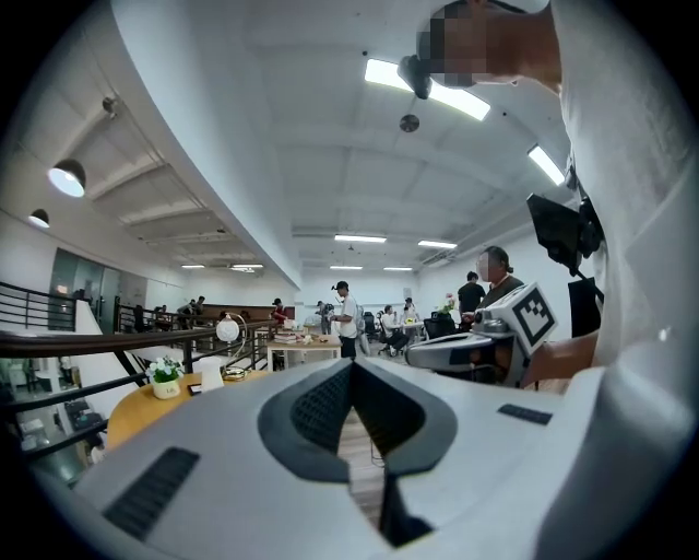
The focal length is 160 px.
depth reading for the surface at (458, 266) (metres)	5.08
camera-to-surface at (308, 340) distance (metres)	2.00
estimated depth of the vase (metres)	0.41
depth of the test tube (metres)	not visible
